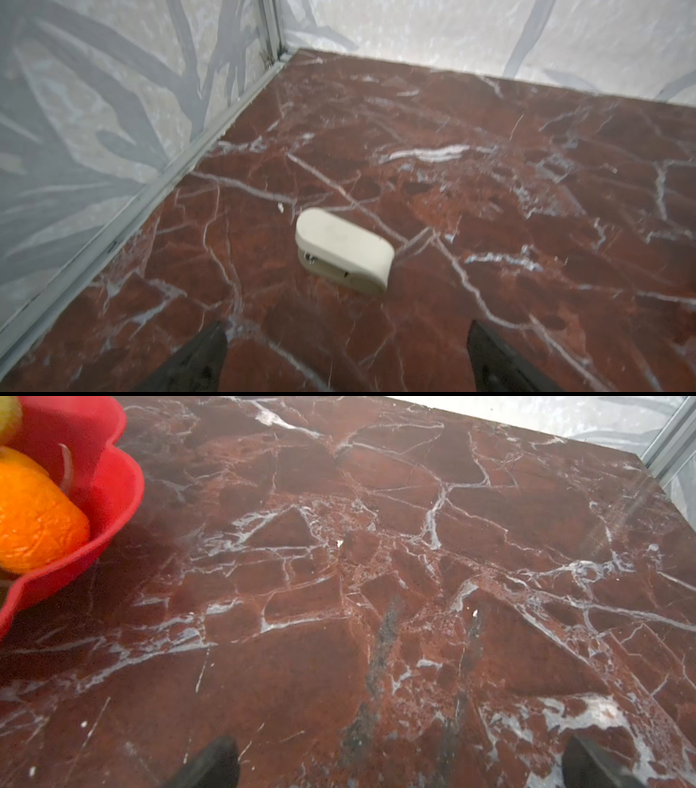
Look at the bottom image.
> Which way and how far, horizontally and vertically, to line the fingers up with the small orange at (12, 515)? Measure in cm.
Move 16.4cm left and 4.0cm up.
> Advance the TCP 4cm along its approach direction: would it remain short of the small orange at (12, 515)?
Yes
